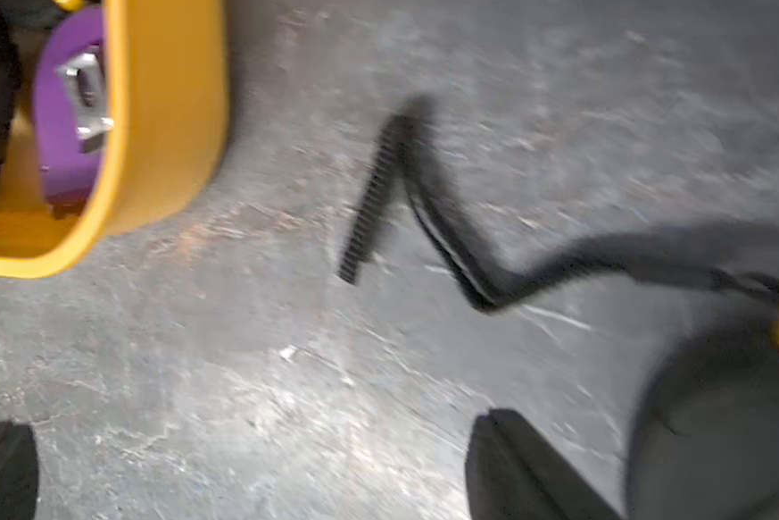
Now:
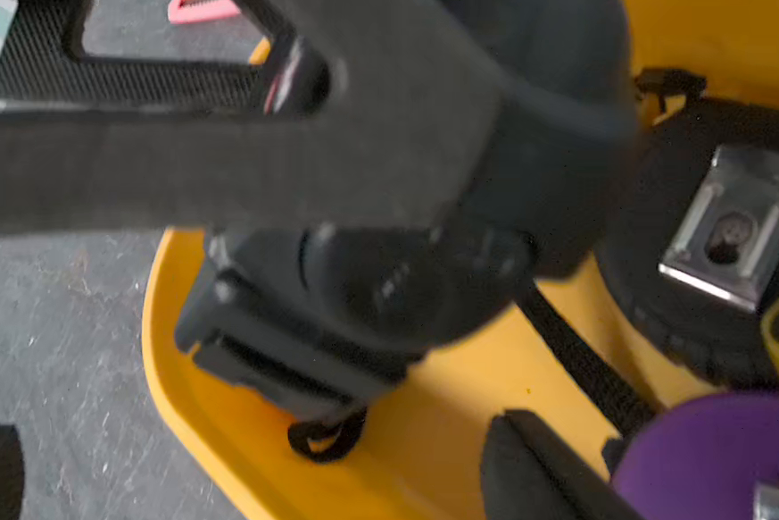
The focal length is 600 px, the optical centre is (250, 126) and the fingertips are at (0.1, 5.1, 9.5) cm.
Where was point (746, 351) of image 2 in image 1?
[49, 7]
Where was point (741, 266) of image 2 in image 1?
out of view
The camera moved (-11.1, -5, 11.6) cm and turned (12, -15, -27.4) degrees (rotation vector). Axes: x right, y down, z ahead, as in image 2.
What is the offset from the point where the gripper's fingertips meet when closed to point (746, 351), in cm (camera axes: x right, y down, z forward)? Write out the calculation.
Match in image 1: (49, 7)
Lens distortion: small
Without the rotation = (49, 7) rotated by (-12, 15, 27.4) degrees = (254, 95)
Shift in x = 254 − 746 = -492 px
Pixels from centre = 254 − 250 = 4 px
Depth = (focal length × move right − pixels from centre × move ahead) / shift = (600 × (-11.1) − 4 × 11.6) / (-492) = (-6660 − 46.4) / (-492) = -6706.4 / (-492) = 13.6 cm
Right of the camera ≈ 11.3 cm
Down from the camera ≈ 4.8 cm
From the fingertips = (right, down, depth) − fingertips = (11.3, 4.8, 13.6) − (0.1, 5.1, 9.5) = (11.2, -0.3, 4.1) cm
Between the fingers? no
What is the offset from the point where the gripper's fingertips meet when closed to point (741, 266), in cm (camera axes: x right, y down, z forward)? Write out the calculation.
Match in image 1: out of view, so can't triangulate
Estimated depth ≈ 14.1 cm
Right of the camera ≈ 11.6 cm
Down from the camera ≈ 3.1 cm
From the fingertips = (right, down, depth) − fingertips = (11.6, 3.1, 14.1) − (0.1, 5.1, 9.5) = (11.5, -2.0, 4.6) cm
Between the fingers? no
